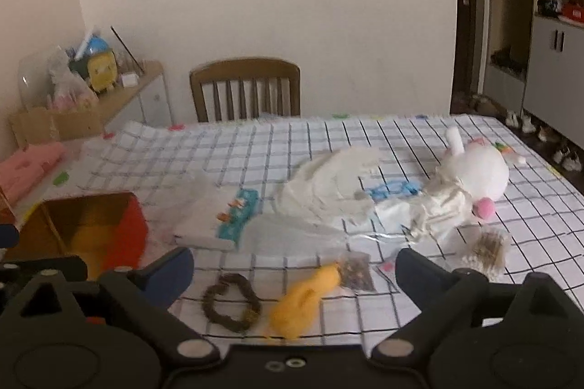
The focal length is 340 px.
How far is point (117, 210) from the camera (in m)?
0.435
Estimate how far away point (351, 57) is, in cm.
133.9
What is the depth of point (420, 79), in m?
1.405
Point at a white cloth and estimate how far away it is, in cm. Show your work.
Pixel: (325, 193)
Edges: (322, 223), (329, 154)
Apparent span = sqrt((329 - 322)^2 + (223 - 154)^2) = 69 px
True span ≈ 10.0 cm
Depth = focal length * true span / apparent span = 340 * 10.0 / 69 = 49.3 cm
